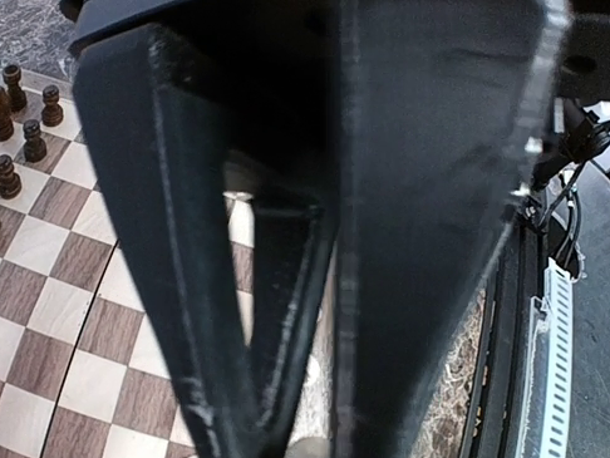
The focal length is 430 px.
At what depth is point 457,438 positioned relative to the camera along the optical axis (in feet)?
0.898

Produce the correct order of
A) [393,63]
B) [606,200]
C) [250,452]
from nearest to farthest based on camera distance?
[393,63] < [250,452] < [606,200]

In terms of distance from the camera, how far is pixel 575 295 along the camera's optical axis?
417 mm

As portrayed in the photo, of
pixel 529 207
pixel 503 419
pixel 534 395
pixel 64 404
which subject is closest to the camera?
pixel 64 404

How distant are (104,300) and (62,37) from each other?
0.273 m

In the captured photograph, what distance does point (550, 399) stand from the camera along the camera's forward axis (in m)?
0.323

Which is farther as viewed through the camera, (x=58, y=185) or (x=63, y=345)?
(x=58, y=185)

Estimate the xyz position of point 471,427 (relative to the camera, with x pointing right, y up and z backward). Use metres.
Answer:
(0.125, -0.147, -0.283)

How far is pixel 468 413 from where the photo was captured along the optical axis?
0.288 m

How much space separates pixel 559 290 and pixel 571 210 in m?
0.138

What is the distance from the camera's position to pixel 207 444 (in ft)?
0.192

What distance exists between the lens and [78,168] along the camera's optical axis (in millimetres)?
242

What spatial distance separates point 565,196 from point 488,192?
53.9 cm

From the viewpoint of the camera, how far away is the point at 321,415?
0.753ft

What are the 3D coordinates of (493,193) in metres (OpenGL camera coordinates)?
(0.018, 0.003, -0.037)

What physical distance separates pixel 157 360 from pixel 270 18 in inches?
7.65

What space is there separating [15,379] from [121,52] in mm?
192

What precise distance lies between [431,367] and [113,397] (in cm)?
18.9

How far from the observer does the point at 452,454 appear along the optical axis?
10.44 inches

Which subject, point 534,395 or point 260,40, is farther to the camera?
point 534,395

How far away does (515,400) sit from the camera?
1.015ft

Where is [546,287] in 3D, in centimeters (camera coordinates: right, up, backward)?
(25.3, -5.8, -40.0)

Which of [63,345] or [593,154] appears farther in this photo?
[593,154]
